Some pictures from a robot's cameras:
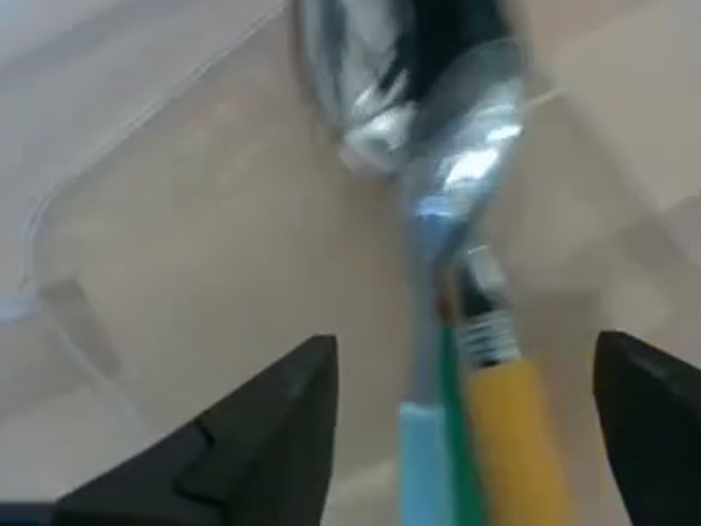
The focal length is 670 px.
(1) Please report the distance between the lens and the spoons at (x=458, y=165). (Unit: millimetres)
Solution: 121
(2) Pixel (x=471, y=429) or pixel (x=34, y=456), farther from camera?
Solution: pixel (x=34, y=456)
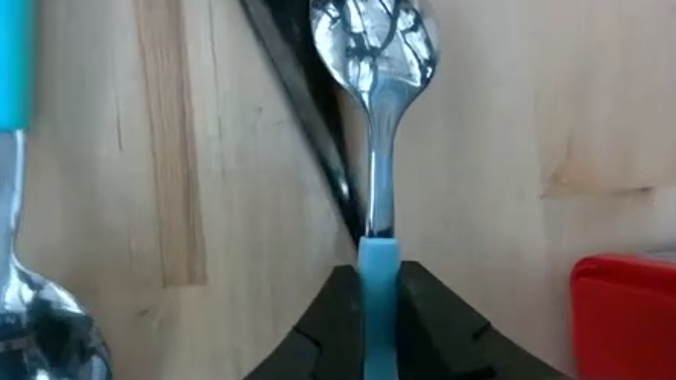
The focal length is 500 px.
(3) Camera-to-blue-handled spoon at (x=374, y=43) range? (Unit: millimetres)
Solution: 109
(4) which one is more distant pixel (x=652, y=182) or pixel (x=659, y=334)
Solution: pixel (x=652, y=182)
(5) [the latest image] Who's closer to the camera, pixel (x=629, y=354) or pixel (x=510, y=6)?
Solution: pixel (x=629, y=354)
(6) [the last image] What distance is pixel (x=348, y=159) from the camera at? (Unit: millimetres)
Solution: 120
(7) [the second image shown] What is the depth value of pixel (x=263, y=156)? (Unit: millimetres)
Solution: 118
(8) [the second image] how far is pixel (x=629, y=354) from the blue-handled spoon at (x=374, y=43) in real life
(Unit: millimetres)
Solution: 88
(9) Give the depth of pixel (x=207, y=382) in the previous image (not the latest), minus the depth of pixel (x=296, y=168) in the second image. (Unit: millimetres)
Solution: 30
